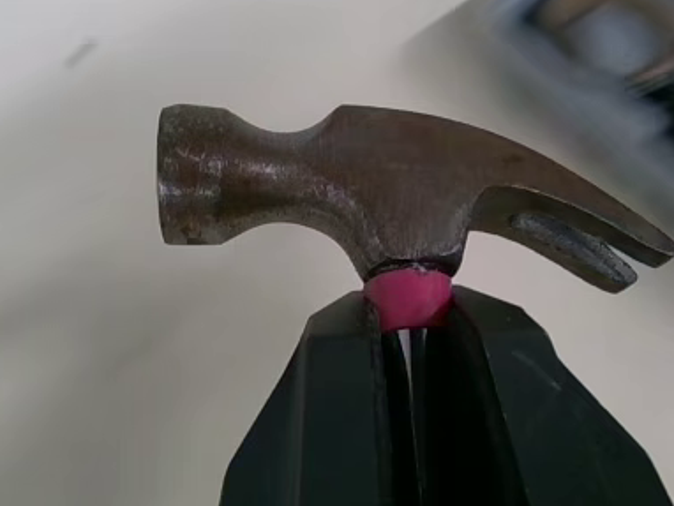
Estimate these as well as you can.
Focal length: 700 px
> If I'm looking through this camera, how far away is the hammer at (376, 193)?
3.8in
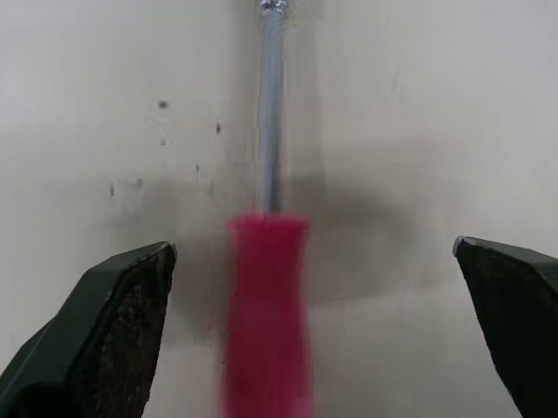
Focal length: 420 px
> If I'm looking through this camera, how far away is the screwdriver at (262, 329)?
3.7in
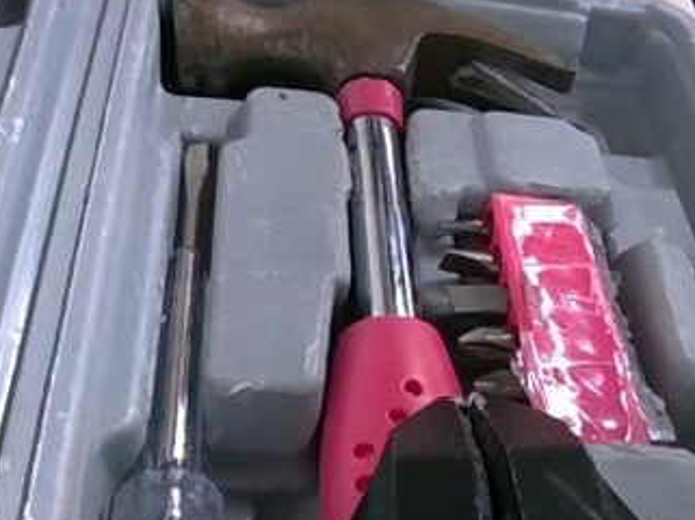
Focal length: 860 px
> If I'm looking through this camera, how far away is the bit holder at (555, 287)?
4.9in
